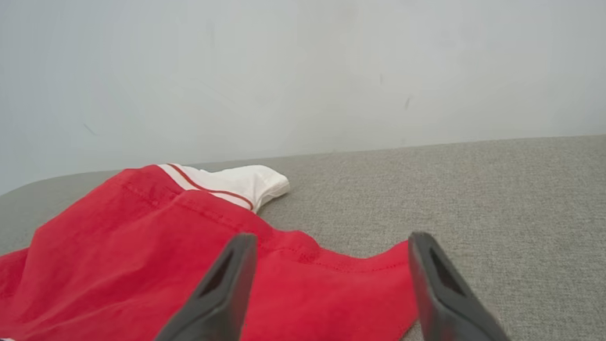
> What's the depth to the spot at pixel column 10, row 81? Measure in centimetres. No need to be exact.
71 cm.
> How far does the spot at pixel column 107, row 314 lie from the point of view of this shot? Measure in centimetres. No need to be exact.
20 cm.
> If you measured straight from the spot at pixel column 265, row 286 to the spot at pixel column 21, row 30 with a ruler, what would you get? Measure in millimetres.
681 mm.
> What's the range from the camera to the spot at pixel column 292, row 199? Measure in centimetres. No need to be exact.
32 cm.
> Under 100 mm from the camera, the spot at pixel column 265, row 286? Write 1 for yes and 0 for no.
0
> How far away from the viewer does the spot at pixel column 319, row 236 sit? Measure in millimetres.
259 mm.
